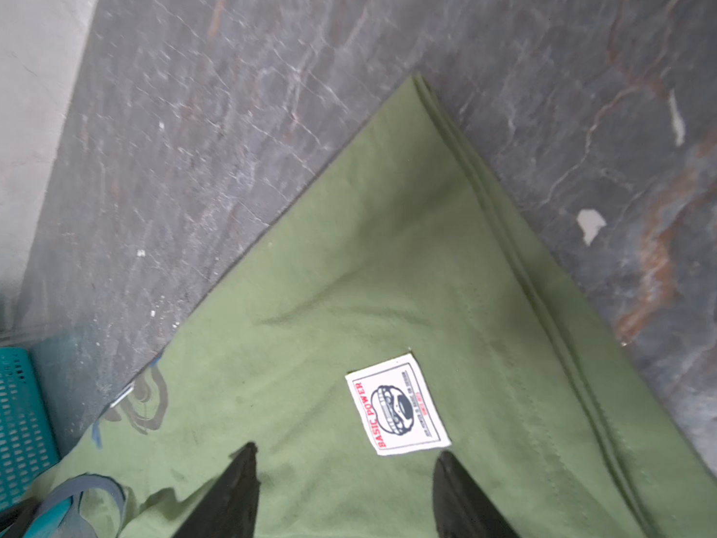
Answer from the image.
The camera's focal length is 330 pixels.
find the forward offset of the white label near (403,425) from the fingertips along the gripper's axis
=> 1.9 in
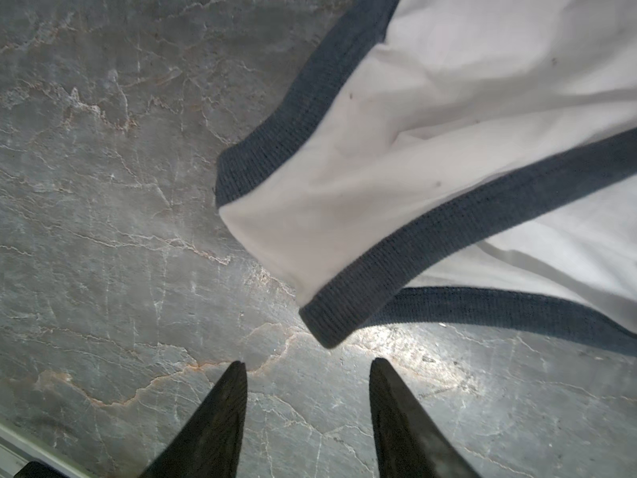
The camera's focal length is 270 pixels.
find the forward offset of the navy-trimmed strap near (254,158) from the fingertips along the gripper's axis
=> 2.4 in
